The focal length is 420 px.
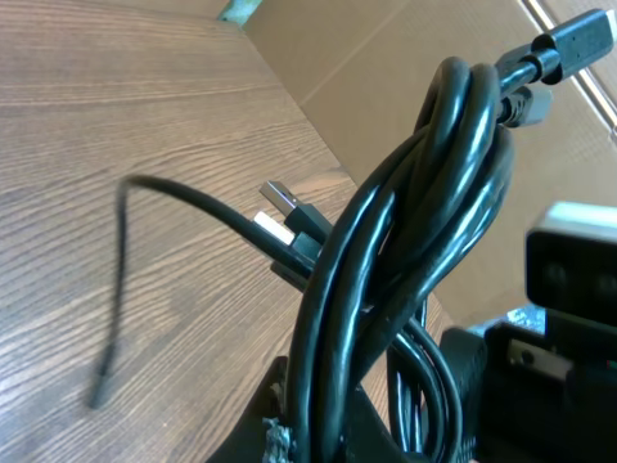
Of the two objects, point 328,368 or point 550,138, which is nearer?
point 328,368

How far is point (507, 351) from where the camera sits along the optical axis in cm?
19.7

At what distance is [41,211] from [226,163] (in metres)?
0.28

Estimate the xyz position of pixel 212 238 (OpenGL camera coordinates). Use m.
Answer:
(-0.123, -0.009, -0.542)

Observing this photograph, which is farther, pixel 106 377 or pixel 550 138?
pixel 550 138

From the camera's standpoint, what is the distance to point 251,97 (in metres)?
0.78

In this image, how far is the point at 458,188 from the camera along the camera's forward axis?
79mm

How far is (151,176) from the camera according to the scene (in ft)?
1.71

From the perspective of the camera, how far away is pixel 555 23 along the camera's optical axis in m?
0.64

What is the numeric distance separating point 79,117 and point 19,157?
0.10 meters

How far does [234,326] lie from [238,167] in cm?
26.2

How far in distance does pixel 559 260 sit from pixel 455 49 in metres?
0.67

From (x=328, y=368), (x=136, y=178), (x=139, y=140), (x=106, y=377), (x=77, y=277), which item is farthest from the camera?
(x=139, y=140)

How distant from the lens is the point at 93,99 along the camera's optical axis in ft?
1.70

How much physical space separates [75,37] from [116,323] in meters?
0.39

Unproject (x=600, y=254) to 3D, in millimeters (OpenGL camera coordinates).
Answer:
(108, -8, -150)

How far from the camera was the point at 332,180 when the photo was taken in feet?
2.75

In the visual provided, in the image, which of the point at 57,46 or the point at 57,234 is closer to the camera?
the point at 57,234

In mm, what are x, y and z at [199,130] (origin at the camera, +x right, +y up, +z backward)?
(-163, 152, -632)

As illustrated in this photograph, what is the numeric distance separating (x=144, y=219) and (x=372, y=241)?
0.45m

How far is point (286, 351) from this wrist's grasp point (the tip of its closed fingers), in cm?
45.1

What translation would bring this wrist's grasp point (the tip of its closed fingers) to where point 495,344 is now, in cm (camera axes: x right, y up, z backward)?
(9.0, -2.1, -10.5)

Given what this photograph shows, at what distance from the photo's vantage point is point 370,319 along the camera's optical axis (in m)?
0.09

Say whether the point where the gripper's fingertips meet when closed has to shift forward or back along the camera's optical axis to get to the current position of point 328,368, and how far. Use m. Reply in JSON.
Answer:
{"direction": "back", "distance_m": 0.020}

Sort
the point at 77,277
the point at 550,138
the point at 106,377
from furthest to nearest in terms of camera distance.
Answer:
the point at 550,138
the point at 77,277
the point at 106,377

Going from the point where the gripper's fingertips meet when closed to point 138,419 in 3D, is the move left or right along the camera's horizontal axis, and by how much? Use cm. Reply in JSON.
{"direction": "left", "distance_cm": 15.3}

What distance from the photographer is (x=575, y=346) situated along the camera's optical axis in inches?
6.97
